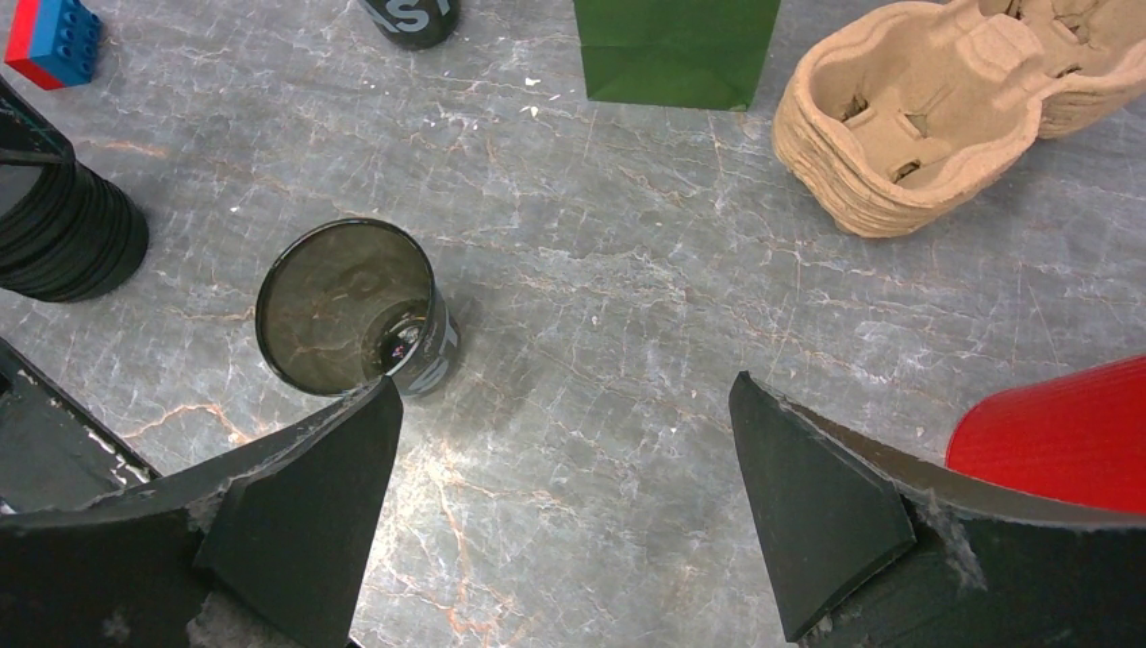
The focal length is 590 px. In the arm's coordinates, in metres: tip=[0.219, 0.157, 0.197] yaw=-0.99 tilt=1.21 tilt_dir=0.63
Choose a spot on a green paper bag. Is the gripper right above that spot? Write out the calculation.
Green paper bag: pixel (675, 53)
Going straight down, the gripper lands at: (604, 460)
Error right in the image: about 0.048 m
Error up in the image: about 0.232 m
Image right, in the arm's axes = (cos(yaw), sin(yaw)) = (cos(-0.99), sin(-0.99)) = (0.549, -0.836)
Image up, in the arm's axes = (-sin(yaw), cos(yaw)) = (0.836, 0.549)
Move = error right * image right + error up * image up = 0.048 * (0.549, -0.836) + 0.232 * (0.836, 0.549) = (0.220, 0.087) m
Target = tip + move = (0.219, 0.157) + (0.220, 0.087) = (0.439, 0.244) m
Length of the move = sqrt(0.220^2 + 0.087^2) = 0.237 m
Lined up (within 0.02 m)? 0.237 >= 0.02, so no
